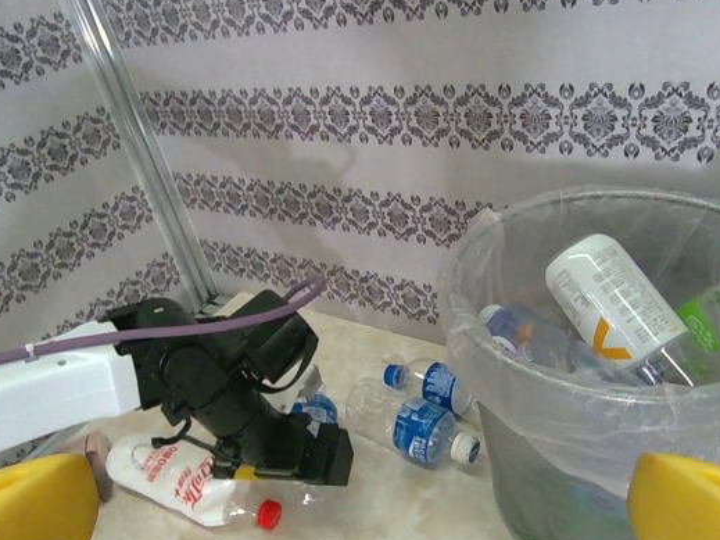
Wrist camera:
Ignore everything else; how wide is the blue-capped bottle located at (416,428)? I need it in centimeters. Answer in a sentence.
For the blue-capped bottle located at (416,428), the width is 6.6 centimetres.
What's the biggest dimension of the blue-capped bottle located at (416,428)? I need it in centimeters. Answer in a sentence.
Based on the photo, the length of the blue-capped bottle located at (416,428) is estimated at 16.4 centimetres.
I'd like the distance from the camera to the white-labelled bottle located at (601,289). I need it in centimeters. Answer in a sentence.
The white-labelled bottle located at (601,289) lies at roughly 41.6 centimetres from the camera.
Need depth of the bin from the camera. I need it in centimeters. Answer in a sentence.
From where the picture was taken, the bin is about 34.3 centimetres away.
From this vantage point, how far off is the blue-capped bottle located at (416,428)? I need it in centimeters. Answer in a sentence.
From where the picture was taken, the blue-capped bottle located at (416,428) is about 60.2 centimetres away.
